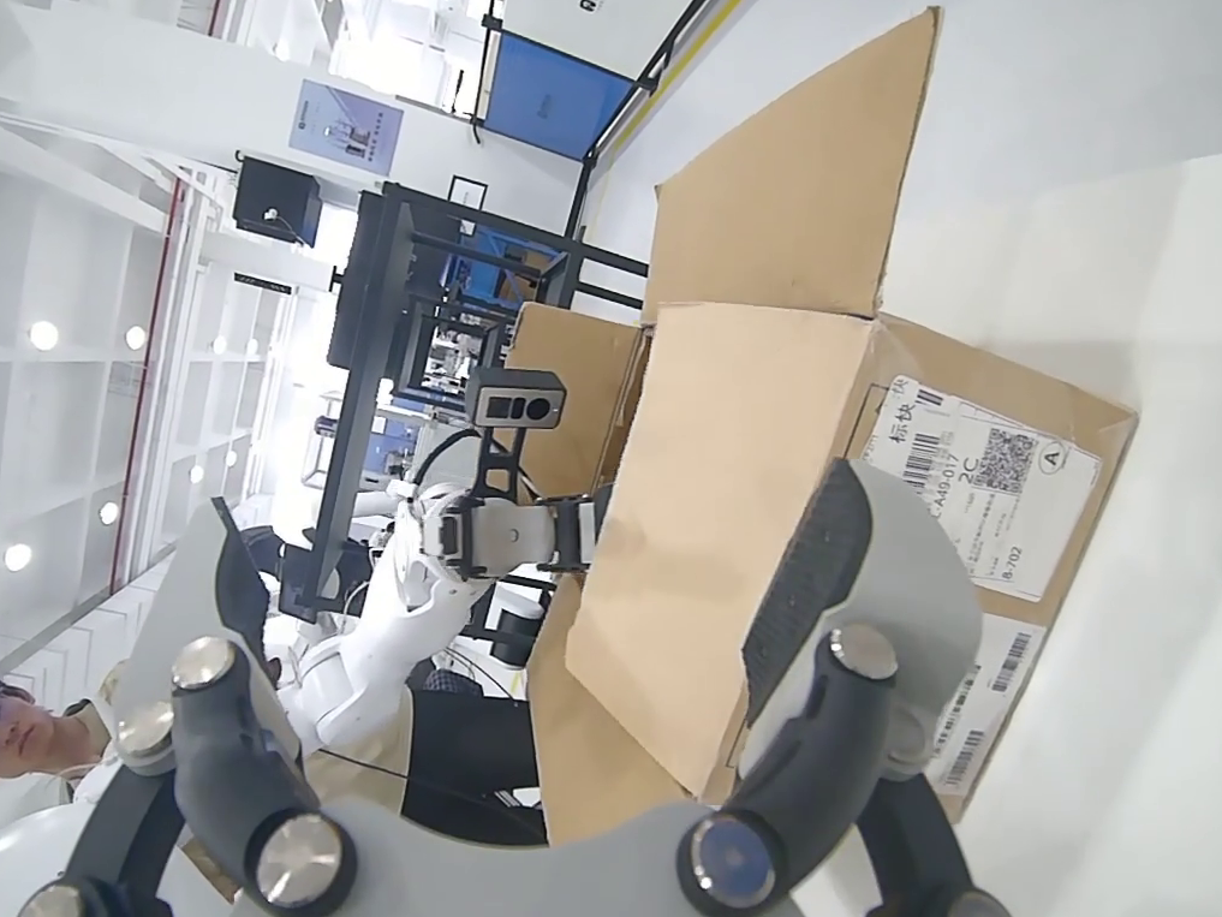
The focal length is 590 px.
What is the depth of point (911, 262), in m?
0.424
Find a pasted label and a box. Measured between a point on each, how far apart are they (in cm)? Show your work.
Pasted label: pixel (1007, 490), depth ≈ 24.4 cm
Box: pixel (778, 367), depth ≈ 26.1 cm
Offset in the image plane ≈ 10.9 cm
Depth offset = 26.1 − 24.4 = 1.7 cm
Total distance = √(offset in the image plane² + depth offset²) = √(10.9² + 1.7²) = 11.0 cm
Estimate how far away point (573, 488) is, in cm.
55.1
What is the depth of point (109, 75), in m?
3.285
